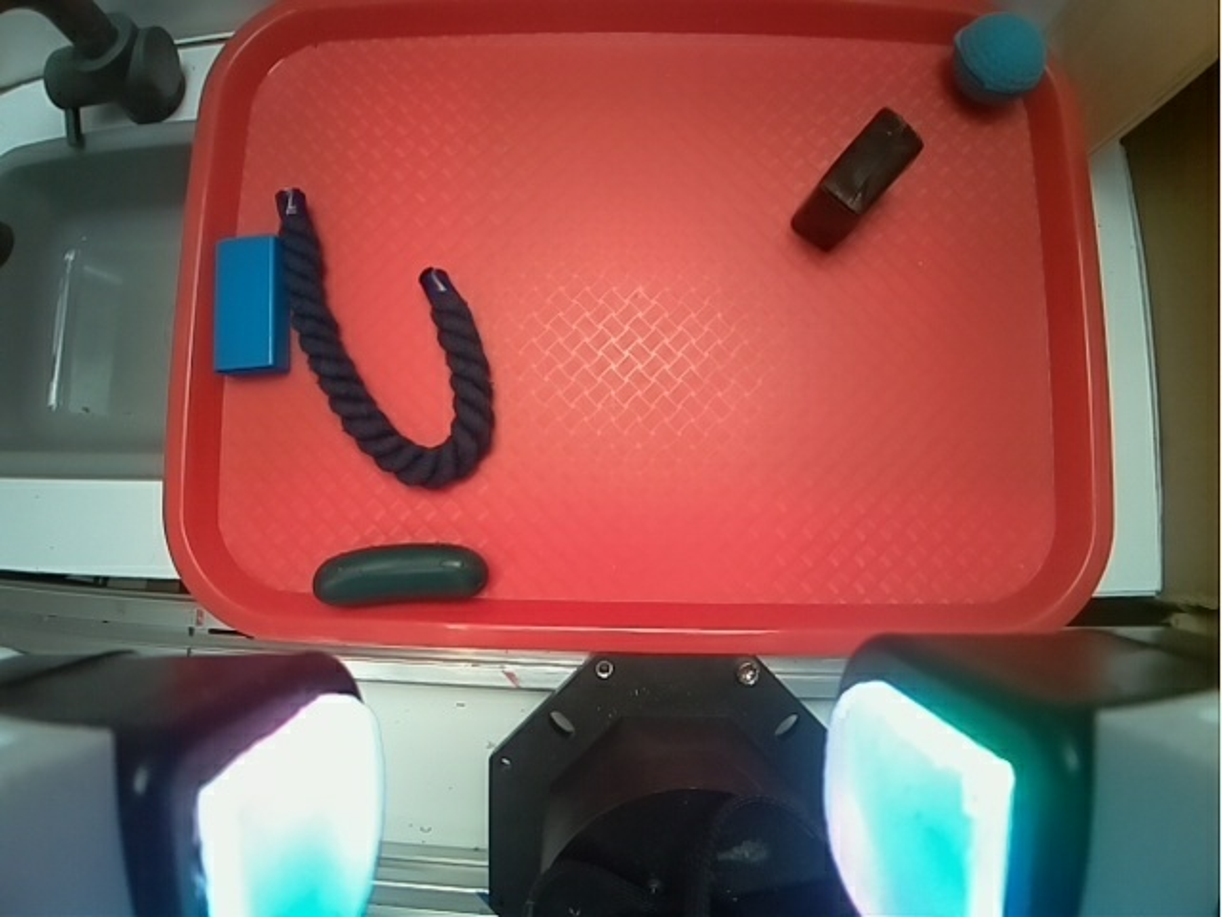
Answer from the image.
required jaw opening for the small matte black rectangular box	2cm
